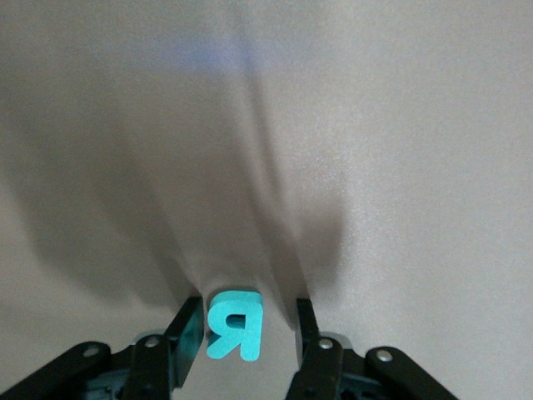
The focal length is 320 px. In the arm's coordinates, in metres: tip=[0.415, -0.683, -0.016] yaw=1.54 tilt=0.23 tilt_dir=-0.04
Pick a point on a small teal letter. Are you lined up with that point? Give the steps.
Small teal letter: at (236, 310)
Going straight down, the gripper lands at: (248, 325)
Gap right in the image ≈ -0.004 m
Gap up in the image ≈ 0.021 m
Image right, in the arm's axes = (cos(yaw), sin(yaw)) = (cos(1.54), sin(1.54)) = (0.031, 1.000)
Image up, in the arm's axes = (-sin(yaw), cos(yaw)) = (-1.000, 0.031)
Move = gap right × image right + gap up × image up = -0.004 × (0.031, 1.000) + 0.021 × (-1.000, 0.031) = (-0.021, -0.003) m
New position = tip + move = (0.415, -0.683) + (-0.021, -0.003) = (0.394, -0.686) m
Length of the move = √((-0.021)² + (-0.003)²) = 0.021 m
Lined up (within 0.02 m)? 0.021 ≥ 0.02, so no
